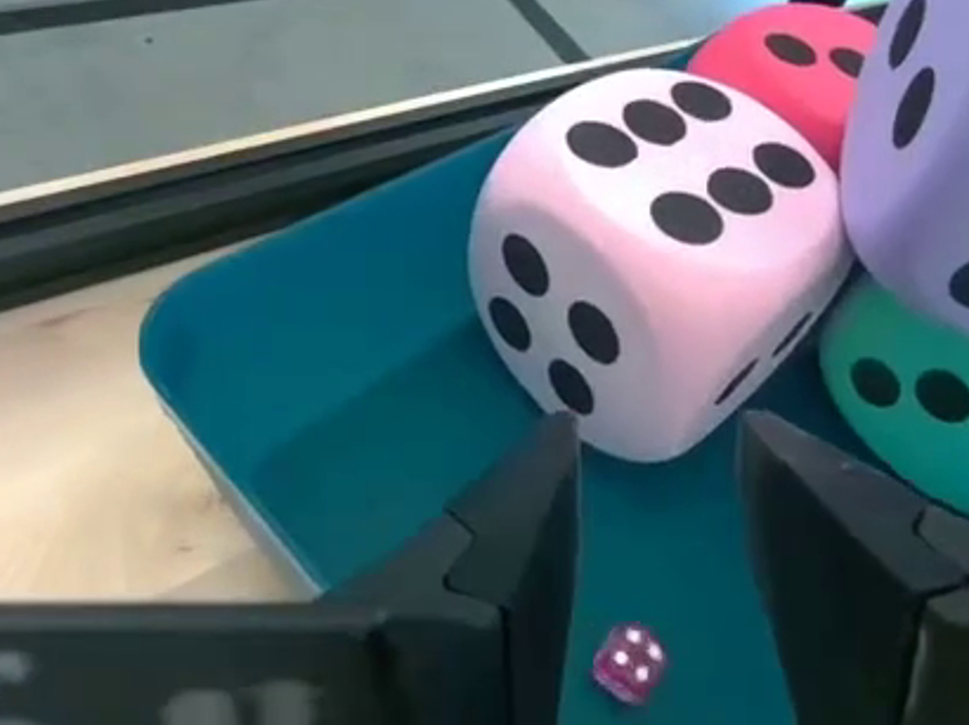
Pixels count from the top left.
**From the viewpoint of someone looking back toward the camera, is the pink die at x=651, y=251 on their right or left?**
left

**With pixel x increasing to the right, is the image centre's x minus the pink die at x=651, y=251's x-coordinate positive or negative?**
negative

